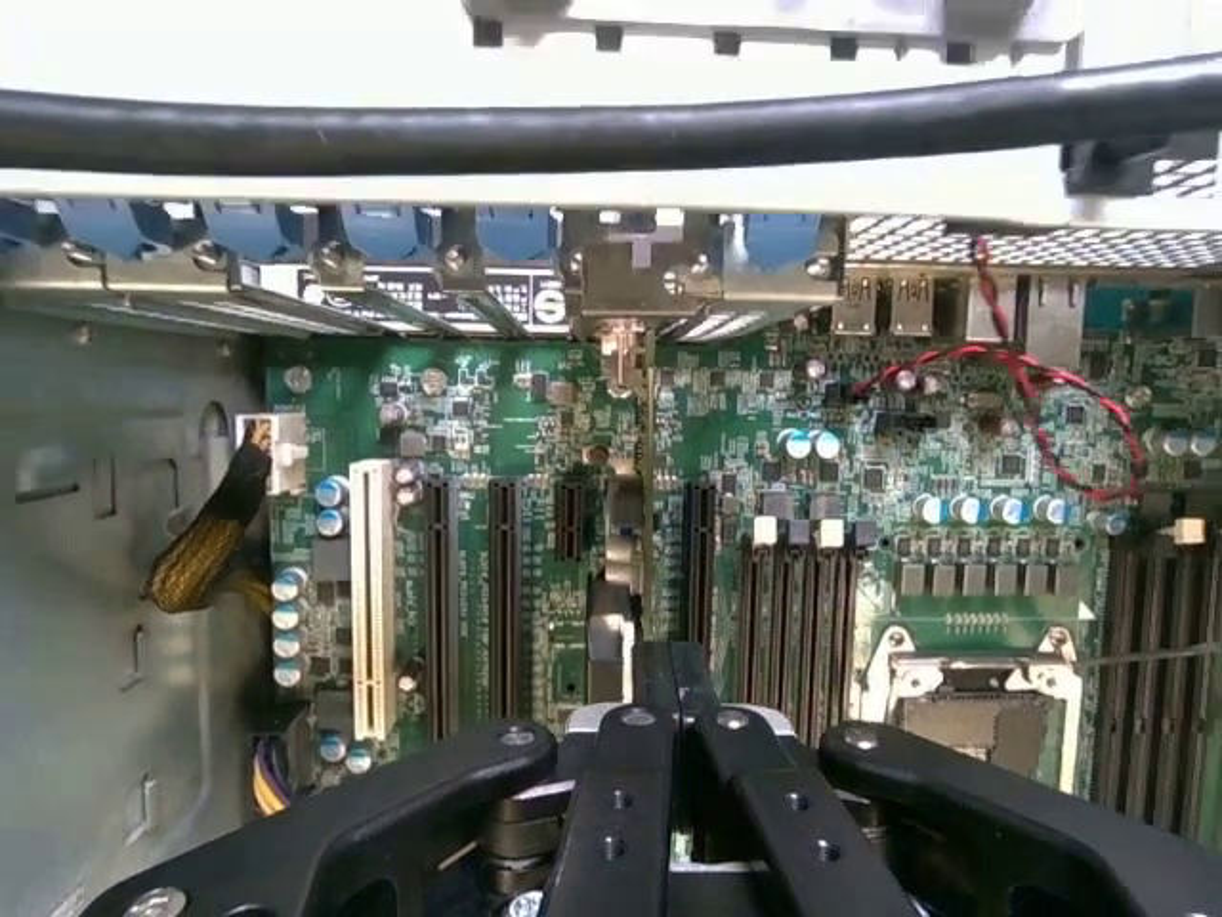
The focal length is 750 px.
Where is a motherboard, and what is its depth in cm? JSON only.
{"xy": [493, 514], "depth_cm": 23.2}
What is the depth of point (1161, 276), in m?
0.209
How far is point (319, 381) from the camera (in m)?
0.234
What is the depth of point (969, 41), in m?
0.250
